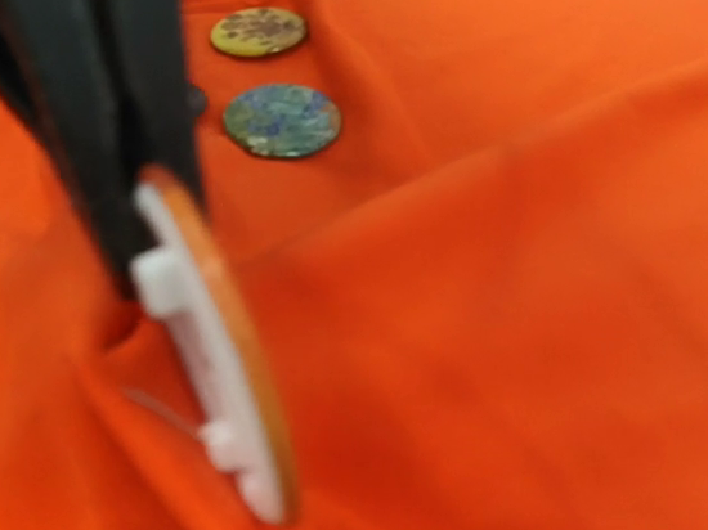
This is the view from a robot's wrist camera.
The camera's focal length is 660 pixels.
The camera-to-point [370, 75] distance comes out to 10 inches.
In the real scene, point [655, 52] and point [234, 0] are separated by 8 inches, point to point.
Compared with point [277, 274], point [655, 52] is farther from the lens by 5 inches.
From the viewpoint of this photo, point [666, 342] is 7 inches away.
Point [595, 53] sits 11 inches from the camera.
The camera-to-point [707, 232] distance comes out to 8 inches.
